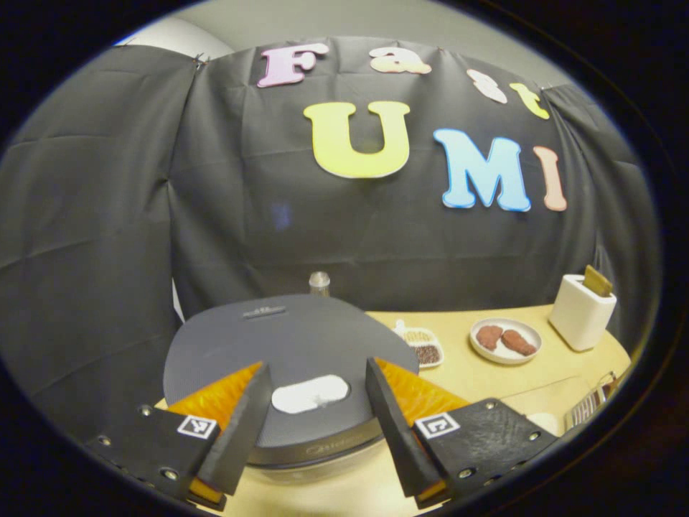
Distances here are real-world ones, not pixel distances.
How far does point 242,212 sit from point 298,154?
0.899 feet

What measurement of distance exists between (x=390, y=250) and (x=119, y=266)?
85.7 cm

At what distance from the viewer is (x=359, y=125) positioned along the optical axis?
615 mm

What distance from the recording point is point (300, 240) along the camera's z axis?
2.218 feet

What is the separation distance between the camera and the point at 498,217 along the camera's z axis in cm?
62.8

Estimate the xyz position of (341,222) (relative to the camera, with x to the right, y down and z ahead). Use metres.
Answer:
(-0.006, -0.119, 0.659)

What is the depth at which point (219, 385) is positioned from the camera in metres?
0.101

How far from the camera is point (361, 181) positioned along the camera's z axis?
0.637 metres

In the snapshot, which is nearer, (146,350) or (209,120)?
(146,350)

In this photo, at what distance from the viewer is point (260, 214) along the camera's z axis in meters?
0.671

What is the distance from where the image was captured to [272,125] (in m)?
0.623

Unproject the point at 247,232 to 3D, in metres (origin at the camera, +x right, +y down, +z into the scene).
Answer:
(-0.310, -0.096, 0.683)

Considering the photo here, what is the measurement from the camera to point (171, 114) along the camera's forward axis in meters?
0.545

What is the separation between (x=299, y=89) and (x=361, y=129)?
306 mm

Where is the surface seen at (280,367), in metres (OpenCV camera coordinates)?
(-0.048, 0.098, 0.157)

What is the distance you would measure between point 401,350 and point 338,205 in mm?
544

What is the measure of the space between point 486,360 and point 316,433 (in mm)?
422

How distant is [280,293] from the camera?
710 mm

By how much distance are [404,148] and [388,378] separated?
69.8 cm
